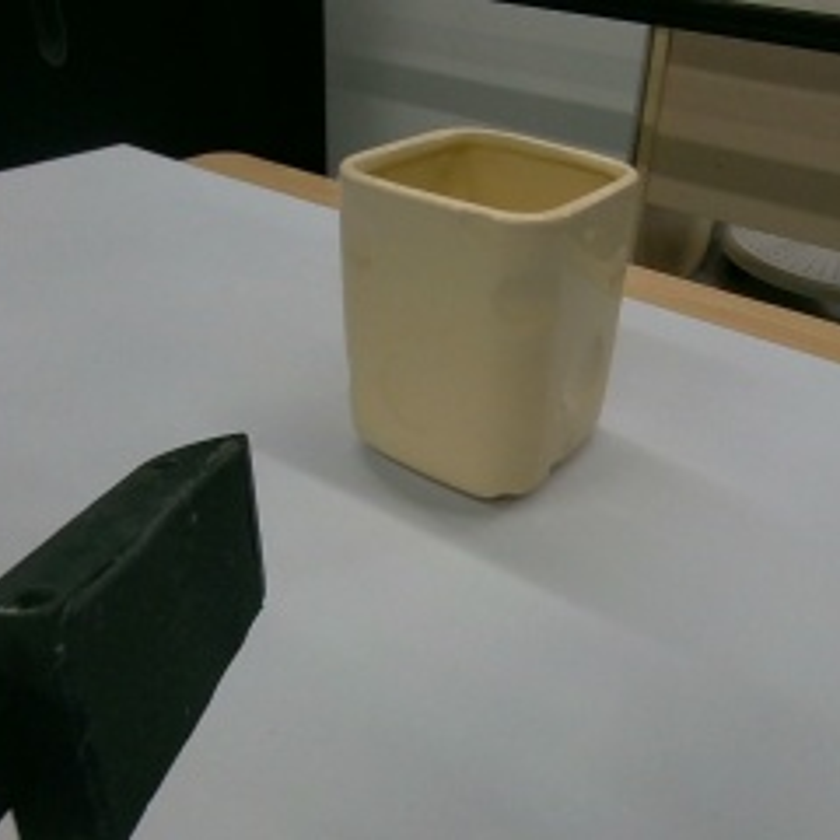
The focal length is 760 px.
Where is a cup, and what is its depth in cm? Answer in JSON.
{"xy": [484, 215], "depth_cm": 21.3}
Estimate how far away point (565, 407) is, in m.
0.269
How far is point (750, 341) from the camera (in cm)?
40.3
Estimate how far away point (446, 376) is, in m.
0.248
